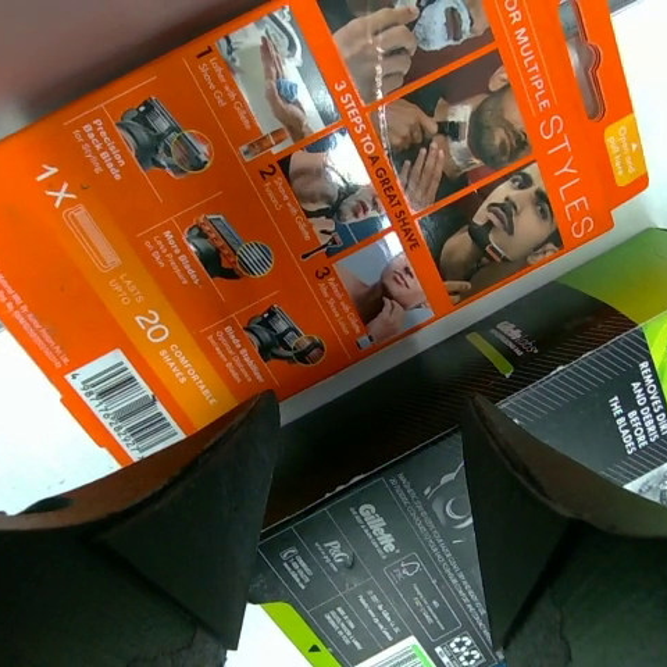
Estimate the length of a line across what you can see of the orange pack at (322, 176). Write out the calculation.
Physical span ≈ 19.4 cm
Opposite edges: (16, 335), (610, 27)
Span in pixels = √((610 - 16)² + (335 - 27)²) = 669 px
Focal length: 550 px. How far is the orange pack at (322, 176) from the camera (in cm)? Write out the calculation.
Depth = focal length × physical span / span in pixels = 550 × 19.4 / 669 = 15.9 cm
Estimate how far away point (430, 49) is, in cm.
14.4
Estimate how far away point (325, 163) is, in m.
0.149
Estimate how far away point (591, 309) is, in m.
0.171
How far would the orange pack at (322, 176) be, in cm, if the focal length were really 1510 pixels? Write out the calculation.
Depth = focal length × physical span / span in pixels = 1510 × 19.4 / 669 = 43.8 cm
